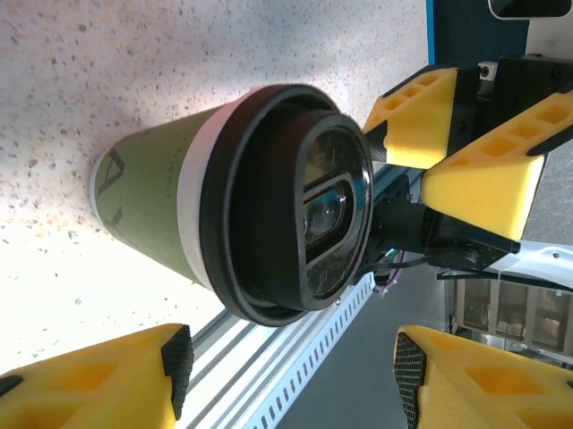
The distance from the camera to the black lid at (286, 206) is 9.9 centimetres.
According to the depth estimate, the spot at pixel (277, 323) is 12.4 centimetres from the camera.
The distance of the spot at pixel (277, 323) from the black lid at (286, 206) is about 4.8 centimetres.
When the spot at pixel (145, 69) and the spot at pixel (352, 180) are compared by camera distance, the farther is the spot at pixel (145, 69).
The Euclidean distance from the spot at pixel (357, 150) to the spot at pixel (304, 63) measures 21.2 centimetres.
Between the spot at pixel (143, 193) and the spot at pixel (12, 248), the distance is 7.7 centimetres.
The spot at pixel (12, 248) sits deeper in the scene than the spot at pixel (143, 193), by 2.4 centimetres.
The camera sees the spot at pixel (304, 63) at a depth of 31.1 centimetres.
